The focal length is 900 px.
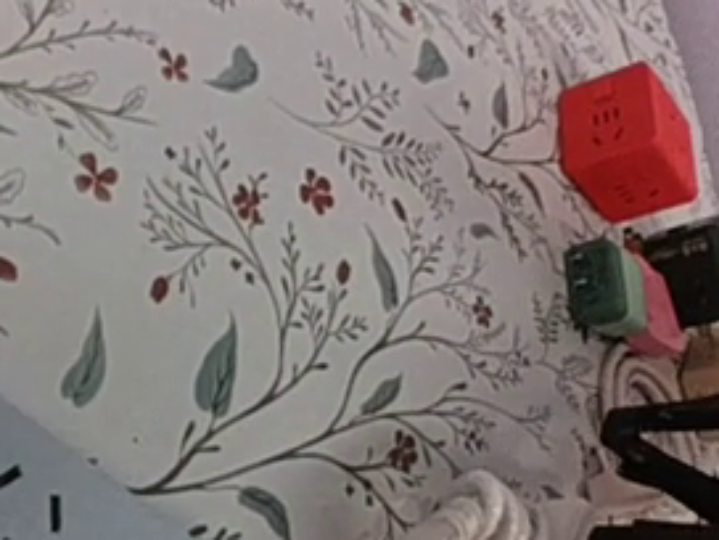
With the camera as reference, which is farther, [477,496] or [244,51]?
[244,51]

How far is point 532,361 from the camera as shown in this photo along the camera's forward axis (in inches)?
16.05

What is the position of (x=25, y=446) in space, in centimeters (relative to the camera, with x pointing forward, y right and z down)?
(17.3, -6.8, 3.6)

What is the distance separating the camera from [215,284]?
26.5cm

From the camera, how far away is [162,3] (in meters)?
0.281

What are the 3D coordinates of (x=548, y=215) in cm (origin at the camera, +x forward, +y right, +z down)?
(45.9, 9.7, -2.9)

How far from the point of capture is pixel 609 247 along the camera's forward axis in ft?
1.460

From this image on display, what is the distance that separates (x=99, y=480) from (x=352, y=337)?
0.137 meters

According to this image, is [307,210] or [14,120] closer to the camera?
[14,120]

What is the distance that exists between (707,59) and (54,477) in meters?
0.817

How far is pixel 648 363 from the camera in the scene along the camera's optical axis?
52.8 centimetres

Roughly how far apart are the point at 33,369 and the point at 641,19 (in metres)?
0.643

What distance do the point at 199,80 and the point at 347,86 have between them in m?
0.079

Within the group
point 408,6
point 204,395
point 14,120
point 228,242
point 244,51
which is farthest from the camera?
point 408,6

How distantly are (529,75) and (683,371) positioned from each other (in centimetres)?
21.5

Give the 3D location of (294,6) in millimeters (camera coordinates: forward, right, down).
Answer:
(335, -22, -100)

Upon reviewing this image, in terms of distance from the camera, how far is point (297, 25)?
33.3 cm

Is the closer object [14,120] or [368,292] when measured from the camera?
[14,120]

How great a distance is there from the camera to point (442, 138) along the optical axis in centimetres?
39.4

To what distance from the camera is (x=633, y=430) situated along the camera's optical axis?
1.087ft

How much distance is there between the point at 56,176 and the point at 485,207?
223mm

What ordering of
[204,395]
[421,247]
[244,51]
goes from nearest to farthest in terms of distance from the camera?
[204,395], [244,51], [421,247]

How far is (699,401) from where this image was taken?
0.322m
